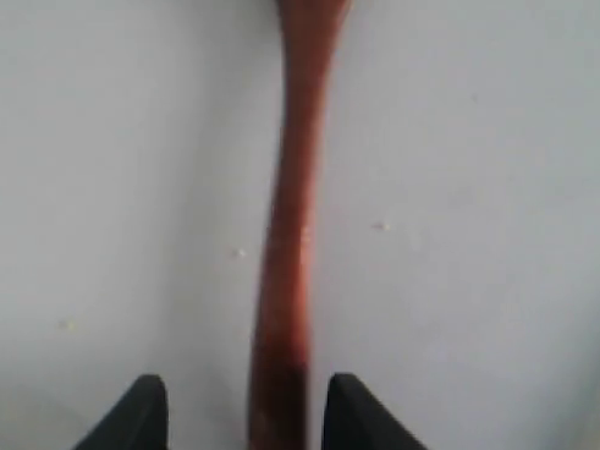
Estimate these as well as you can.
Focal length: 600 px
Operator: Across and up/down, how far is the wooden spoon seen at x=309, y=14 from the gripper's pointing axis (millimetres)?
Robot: 14 to the right, then 76 up
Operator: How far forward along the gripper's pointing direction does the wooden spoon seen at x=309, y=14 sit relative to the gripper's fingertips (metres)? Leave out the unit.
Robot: 0.042
